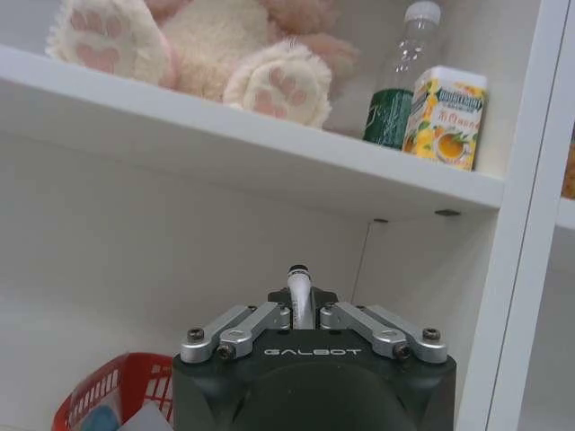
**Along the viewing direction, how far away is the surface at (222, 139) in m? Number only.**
0.204

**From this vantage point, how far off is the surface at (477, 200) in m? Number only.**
0.210

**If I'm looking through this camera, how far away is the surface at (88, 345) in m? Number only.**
0.408

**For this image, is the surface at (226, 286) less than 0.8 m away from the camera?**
yes

